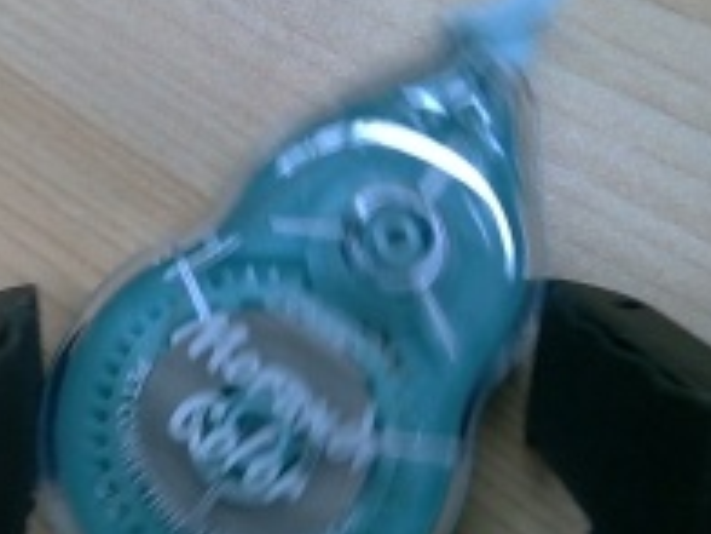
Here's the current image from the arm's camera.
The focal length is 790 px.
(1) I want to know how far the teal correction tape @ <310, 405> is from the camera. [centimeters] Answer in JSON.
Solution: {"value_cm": 8.1}
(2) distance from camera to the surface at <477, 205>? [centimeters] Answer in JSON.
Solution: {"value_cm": 8.8}
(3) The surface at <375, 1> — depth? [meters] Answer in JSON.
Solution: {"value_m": 0.116}
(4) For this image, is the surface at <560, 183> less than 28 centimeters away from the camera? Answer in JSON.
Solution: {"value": true}
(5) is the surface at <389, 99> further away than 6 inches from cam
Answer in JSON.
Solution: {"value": false}
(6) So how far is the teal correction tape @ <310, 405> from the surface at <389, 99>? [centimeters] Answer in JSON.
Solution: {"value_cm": 3.5}
